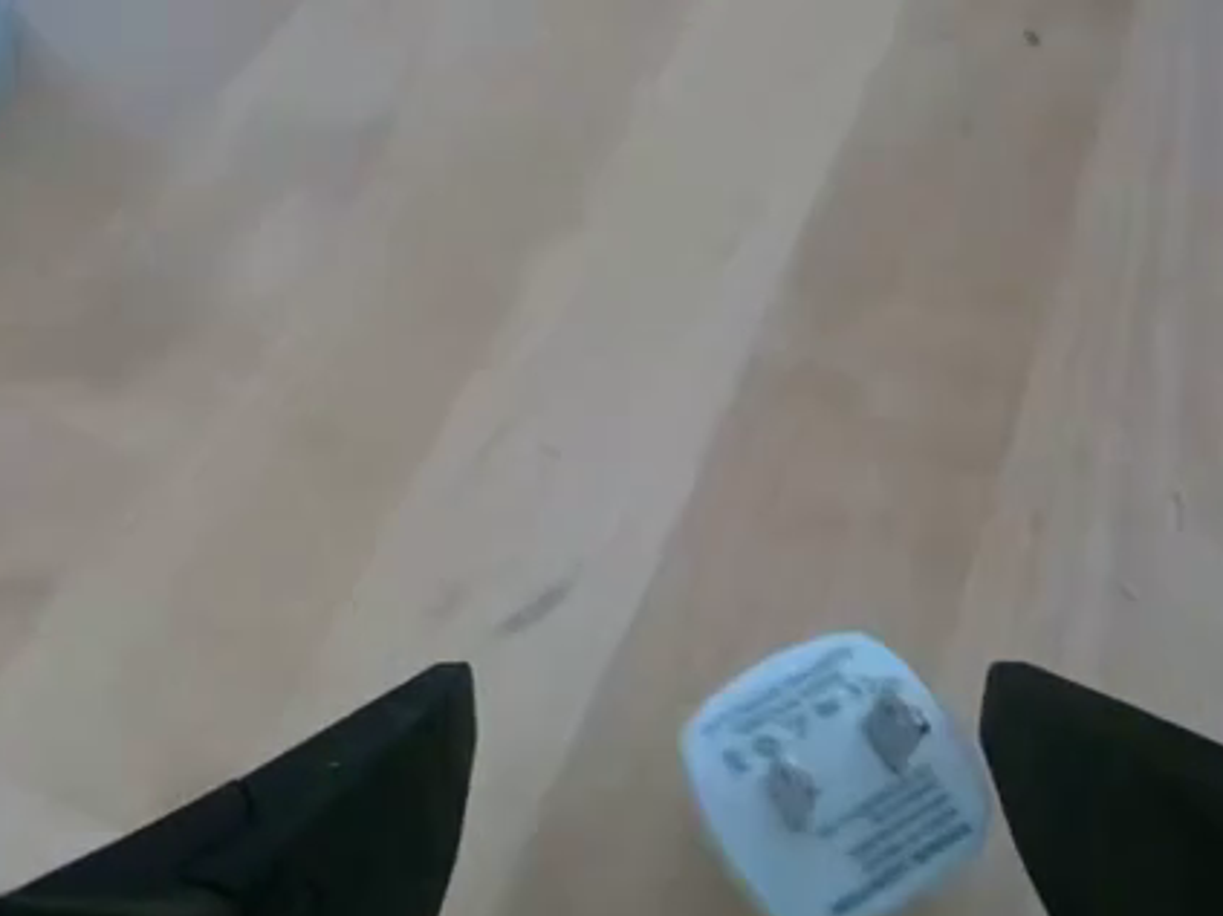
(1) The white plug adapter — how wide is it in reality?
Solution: Maybe 0.027 m.
